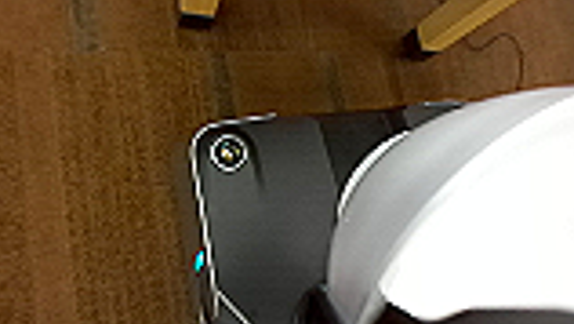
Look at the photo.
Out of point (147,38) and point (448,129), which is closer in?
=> point (448,129)
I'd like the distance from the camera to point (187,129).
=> approximately 77 centimeters
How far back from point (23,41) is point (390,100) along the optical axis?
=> approximately 32 centimeters
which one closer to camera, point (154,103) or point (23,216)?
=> point (23,216)
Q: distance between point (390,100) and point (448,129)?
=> approximately 93 centimeters
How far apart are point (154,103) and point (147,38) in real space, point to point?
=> approximately 16 centimeters
